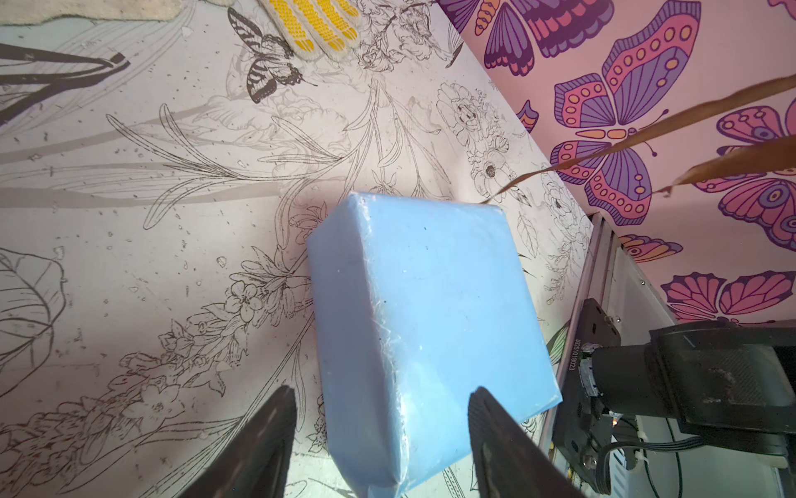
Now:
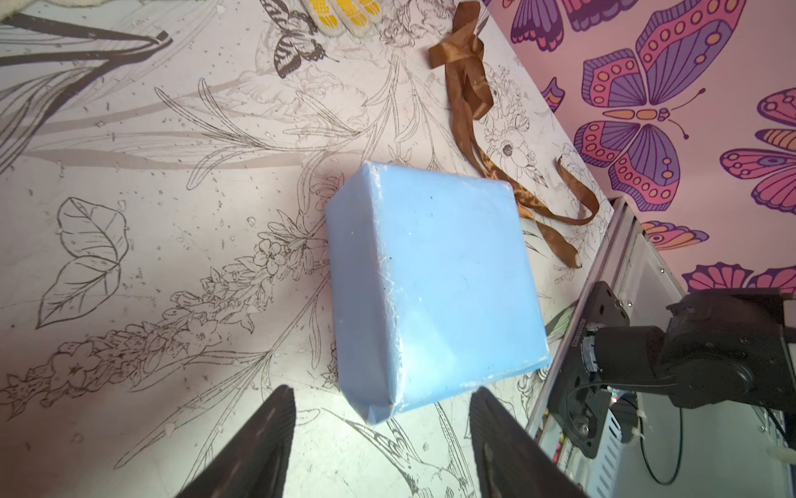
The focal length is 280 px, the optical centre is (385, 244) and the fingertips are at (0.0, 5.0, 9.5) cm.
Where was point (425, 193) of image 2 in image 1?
[419, 224]
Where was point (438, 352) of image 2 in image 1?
[443, 405]
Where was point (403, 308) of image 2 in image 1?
[402, 360]
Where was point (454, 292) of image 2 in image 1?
[457, 332]
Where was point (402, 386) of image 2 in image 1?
[407, 458]
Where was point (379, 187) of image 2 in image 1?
[368, 220]
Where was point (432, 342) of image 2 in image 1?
[436, 394]
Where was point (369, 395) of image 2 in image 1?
[367, 470]
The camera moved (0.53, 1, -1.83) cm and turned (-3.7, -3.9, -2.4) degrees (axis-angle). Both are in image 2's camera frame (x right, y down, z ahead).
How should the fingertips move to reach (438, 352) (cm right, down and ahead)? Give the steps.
Match in image 1: (443, 405)
Lens distortion: small
Corrected for the turn = (443, 405) rotated by (3.7, 3.9, 2.4) degrees = (454, 387)
Shift in y = 387 - 352 = 35 px
Pixels from centre = 387 - 244 = 143 px
Depth = (focal length * move down - pixels from centre * move ahead) / shift = (280 * 1 - 143 * (-1.83)) / 35 = (280 - (-261.69)) / 35 = 541.69 / 35 = 15.5 cm
Right of the camera ≈ 2.9 cm
Down from the camera ≈ 5.6 cm
Offset = (right, down, depth) - fingertips = (2.9, 5.6, 15.5) - (0.0, 5.0, 9.5) = (2.9, 0.6, 6.0) cm
Would the fingertips close on that exact spot? no
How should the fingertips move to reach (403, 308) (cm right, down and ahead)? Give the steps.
Match in image 1: (402, 360)
Lens distortion: small
Corrected for the turn = (402, 360) rotated by (3.7, 3.9, 2.4) degrees = (416, 341)
Shift in y = 341 - 308 = 33 px
Pixels from centre = 341 - 244 = 97 px
Depth = (focal length * move down - pixels from centre * move ahead) / shift = (280 * 1 - 97 * (-1.83)) / 33 = (280 - (-177.51)) / 33 = 457.51 / 33 = 13.9 cm
Right of the camera ≈ 0.9 cm
Down from the camera ≈ 3.0 cm
Offset = (right, down, depth) - fingertips = (0.9, 3.0, 13.9) - (0.0, 5.0, 9.5) = (0.9, -2.0, 4.4) cm
Would the fingertips close on that exact spot? no
